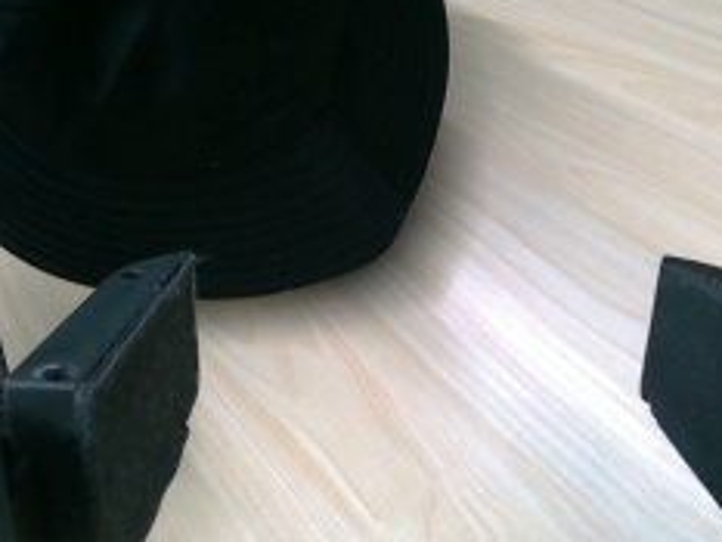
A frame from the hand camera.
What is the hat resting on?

A wood-grain surface

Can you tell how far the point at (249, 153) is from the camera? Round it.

That's 10 inches.

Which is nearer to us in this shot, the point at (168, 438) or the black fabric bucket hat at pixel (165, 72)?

The point at (168, 438) is nearer.

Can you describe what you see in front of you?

A dark fabric hat with stitched rings around its brim lies on a light wood-grain surface, partly cut off at the upper left. My two gripper fingers reach in from the left and right edges, with nothing held between them.

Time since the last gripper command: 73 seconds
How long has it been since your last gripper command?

It has been 73 seconds since my last gripper command.

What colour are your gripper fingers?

Black

